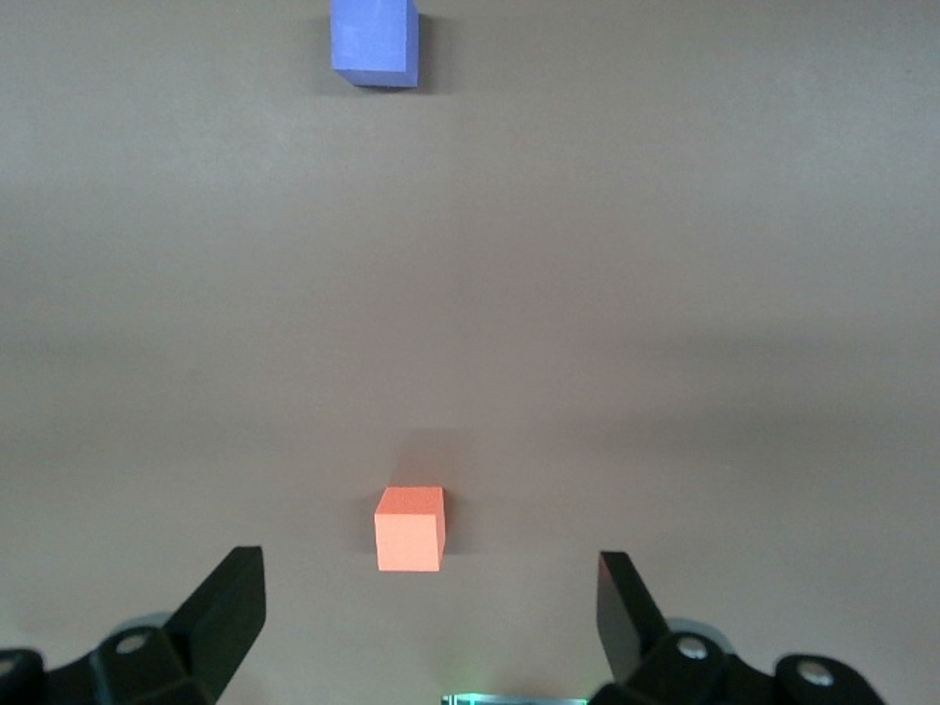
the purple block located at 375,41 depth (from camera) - 44.1 cm
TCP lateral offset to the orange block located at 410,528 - 4.7 cm to the left
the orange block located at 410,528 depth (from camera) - 55.3 cm
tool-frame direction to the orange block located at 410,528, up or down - down
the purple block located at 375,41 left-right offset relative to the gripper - 6.3 cm to the left
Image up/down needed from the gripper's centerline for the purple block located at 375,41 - up
